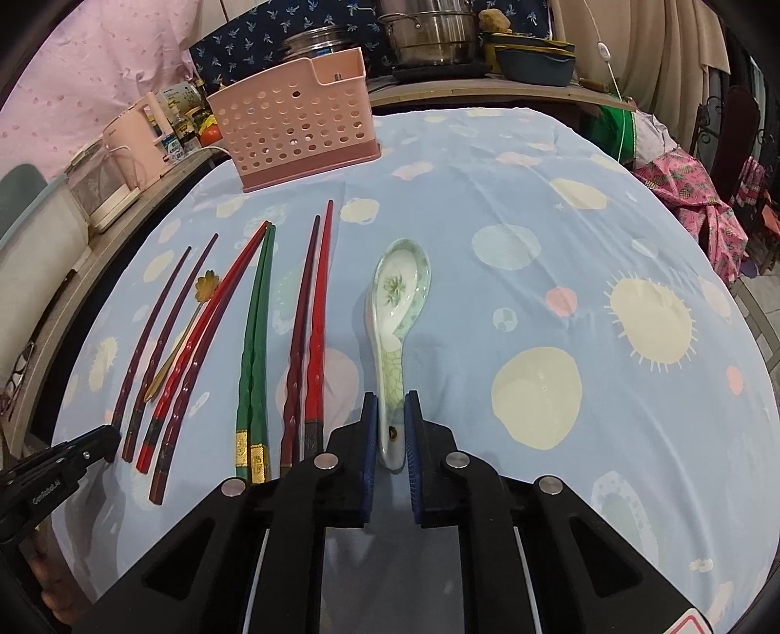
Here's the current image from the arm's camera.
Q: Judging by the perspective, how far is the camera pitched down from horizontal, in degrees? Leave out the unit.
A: 50
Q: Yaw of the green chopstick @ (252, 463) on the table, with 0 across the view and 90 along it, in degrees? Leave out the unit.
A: 79
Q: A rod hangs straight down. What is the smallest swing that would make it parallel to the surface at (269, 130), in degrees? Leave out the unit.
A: 0
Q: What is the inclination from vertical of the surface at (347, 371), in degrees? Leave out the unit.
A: 90
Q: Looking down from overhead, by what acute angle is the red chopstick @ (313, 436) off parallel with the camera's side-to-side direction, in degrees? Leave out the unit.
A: 89
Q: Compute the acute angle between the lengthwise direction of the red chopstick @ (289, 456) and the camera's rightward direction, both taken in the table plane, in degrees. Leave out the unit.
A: 89
